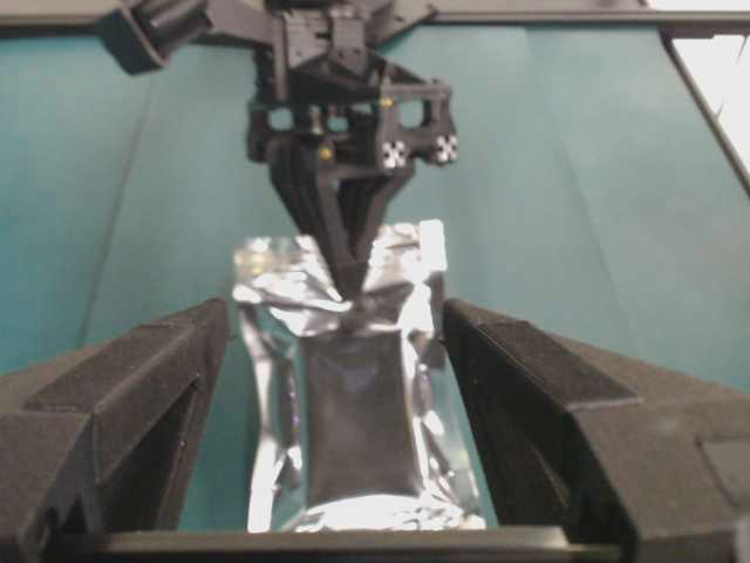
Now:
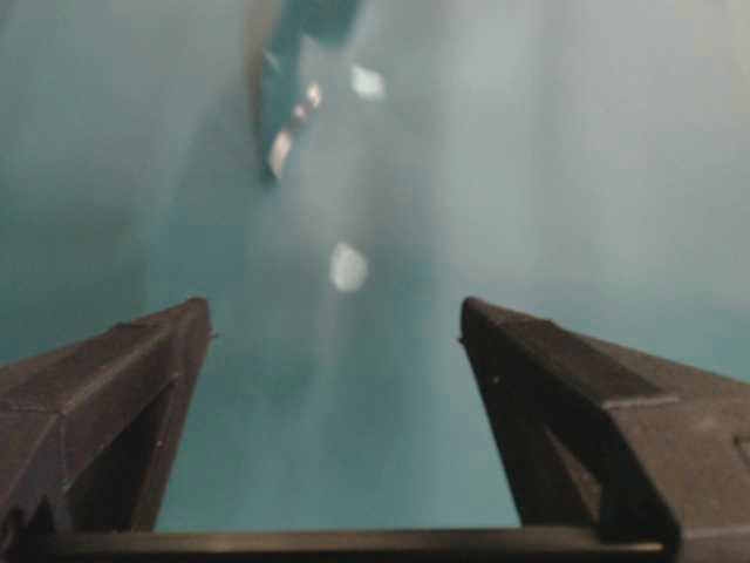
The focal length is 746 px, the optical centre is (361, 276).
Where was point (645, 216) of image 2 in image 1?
hidden
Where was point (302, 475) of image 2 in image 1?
out of view
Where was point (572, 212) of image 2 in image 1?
hidden
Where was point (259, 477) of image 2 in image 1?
out of view
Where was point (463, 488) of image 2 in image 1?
out of view
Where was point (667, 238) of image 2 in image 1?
hidden
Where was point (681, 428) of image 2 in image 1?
on the gripper
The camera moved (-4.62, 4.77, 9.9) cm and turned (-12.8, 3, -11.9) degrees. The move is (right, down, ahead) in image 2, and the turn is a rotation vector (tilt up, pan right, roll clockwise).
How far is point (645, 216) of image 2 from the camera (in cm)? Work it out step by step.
In image 1: hidden, so can't triangulate
Depth: about 31.2 cm
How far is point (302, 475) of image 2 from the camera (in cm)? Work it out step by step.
In image 1: out of view, so can't triangulate
Depth: about 24.0 cm
